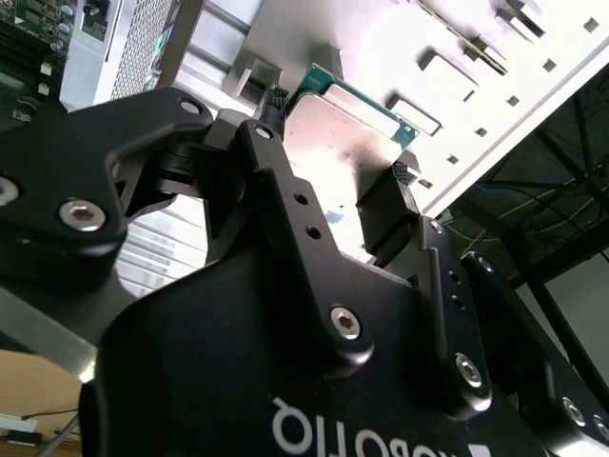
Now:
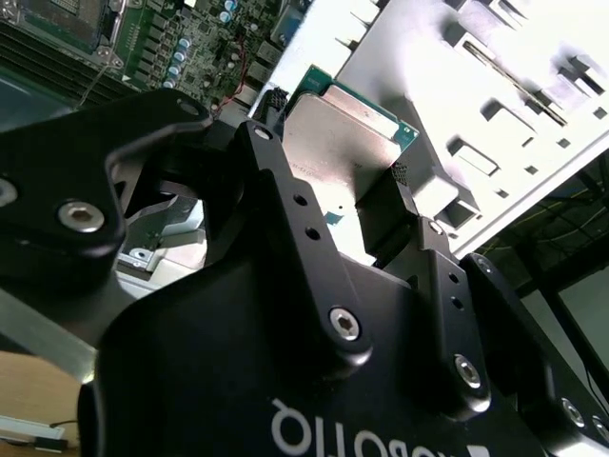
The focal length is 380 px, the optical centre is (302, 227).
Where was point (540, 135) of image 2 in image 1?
[482, 88]
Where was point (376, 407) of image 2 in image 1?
on the gripper
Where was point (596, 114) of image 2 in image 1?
[545, 67]
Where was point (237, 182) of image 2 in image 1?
on the gripper
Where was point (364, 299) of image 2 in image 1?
on the gripper
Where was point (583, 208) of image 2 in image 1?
[572, 198]
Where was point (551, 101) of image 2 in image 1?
[488, 46]
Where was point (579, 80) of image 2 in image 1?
[515, 20]
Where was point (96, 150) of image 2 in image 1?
on the gripper
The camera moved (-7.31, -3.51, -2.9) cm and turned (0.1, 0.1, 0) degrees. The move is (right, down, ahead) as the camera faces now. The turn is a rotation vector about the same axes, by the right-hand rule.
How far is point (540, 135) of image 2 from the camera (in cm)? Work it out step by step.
Same point in image 1: (482, 88)
Lens distortion: small
Without the rotation = (482, 88) rotated by (-0.1, -0.1, 0) degrees = (481, 89)
Parallax in x = 481 − 540 = -59 px
Pixels from centre = 481 − 302 = 179 px
Depth = (focal length × move right − pixels from centre × move ahead) / parallax = (380 × (-7.31) − 179 × (-2.9)) / (-59) = (-2777.8 − (-519.1)) / (-59) = -2258.7 / (-59) = 38.3 cm
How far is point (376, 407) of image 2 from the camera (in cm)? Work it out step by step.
Same point in image 1: it moves with the camera, so can't triangulate
Depth by eye ≈ 6.8 cm
